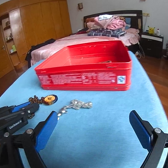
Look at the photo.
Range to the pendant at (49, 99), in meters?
0.210 m.
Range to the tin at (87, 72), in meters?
0.191 m.
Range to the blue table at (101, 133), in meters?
0.130 m.
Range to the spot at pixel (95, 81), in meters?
0.198 m.
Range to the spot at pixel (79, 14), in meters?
2.763 m.
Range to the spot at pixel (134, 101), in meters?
0.163 m.
